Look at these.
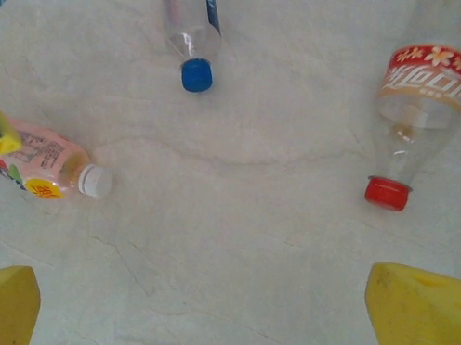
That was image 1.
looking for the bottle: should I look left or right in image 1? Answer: Right
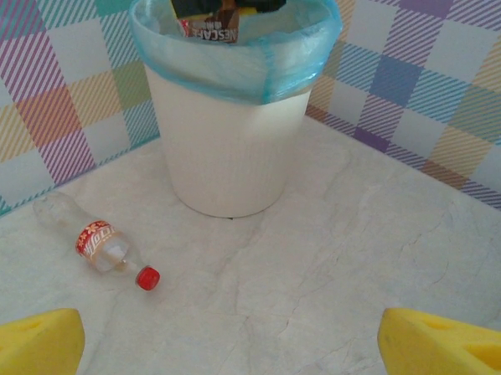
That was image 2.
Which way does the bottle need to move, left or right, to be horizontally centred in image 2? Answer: Right
